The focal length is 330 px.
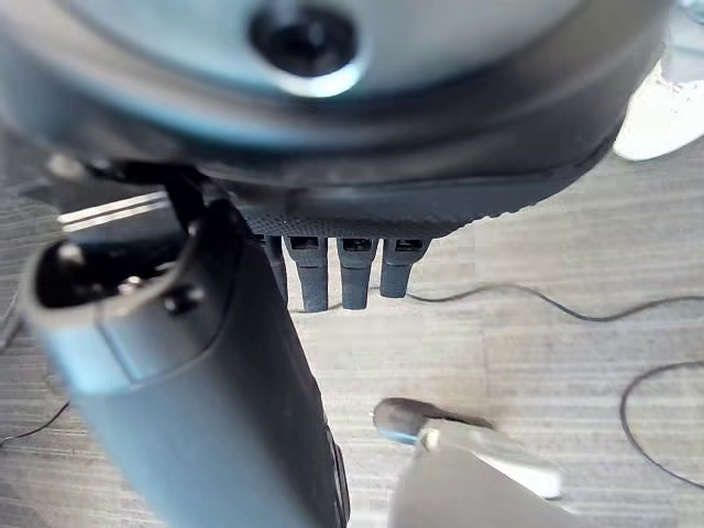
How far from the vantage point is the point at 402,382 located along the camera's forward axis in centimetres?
62.5

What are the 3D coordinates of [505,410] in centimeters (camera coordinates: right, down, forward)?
(26.2, 23.0, 56.4)

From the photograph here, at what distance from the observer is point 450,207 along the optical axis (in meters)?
0.060

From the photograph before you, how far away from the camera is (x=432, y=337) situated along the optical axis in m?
0.615

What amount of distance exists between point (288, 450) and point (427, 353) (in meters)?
0.583

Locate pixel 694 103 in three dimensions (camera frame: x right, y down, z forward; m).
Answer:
(0.492, -0.245, 0.464)

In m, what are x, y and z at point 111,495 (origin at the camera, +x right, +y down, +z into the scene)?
(-0.617, 0.568, 0.849)

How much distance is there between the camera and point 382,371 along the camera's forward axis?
641 mm

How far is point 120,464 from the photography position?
0.061m

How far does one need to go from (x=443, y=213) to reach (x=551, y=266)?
0.596 meters

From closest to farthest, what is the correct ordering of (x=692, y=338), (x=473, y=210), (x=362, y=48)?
(x=362, y=48)
(x=473, y=210)
(x=692, y=338)

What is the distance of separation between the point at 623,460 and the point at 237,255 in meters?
0.694

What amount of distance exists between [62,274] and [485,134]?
64mm

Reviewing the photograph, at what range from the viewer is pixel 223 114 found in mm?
42

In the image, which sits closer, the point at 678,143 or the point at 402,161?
the point at 402,161

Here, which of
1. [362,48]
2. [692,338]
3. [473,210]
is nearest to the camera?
[362,48]

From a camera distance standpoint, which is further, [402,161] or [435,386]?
[435,386]

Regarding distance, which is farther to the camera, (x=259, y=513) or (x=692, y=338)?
(x=692, y=338)

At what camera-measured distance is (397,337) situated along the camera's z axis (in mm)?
637

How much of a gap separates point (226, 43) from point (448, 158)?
0.032 metres

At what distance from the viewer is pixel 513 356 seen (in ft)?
1.865

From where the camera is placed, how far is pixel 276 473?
0.205ft

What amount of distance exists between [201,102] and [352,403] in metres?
0.672
